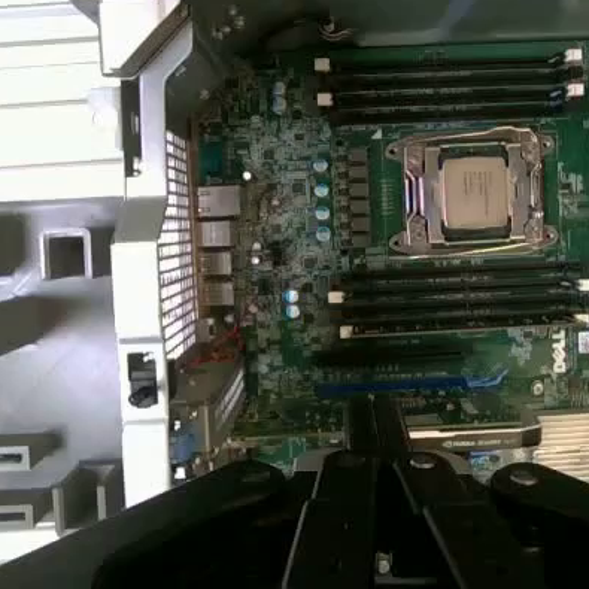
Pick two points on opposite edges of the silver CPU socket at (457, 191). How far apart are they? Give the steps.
Physical span: about 8.3 cm
Edges: (404, 193), (541, 189)
Apparent span = sqrt((541 - 404)^2 + (193 - 189)^2) = 137 px
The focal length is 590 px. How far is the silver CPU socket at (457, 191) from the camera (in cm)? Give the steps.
Depth = focal length * physical span / apparent span = 590 * 8.3 / 137 = 35.7 cm
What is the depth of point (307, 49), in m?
0.354
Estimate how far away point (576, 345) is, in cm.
35.9
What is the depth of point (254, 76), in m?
0.358
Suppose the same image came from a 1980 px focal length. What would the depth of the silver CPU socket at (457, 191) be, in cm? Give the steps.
Depth = focal length * physical span / apparent span = 1980 * 8.3 / 137 = 120.0 cm
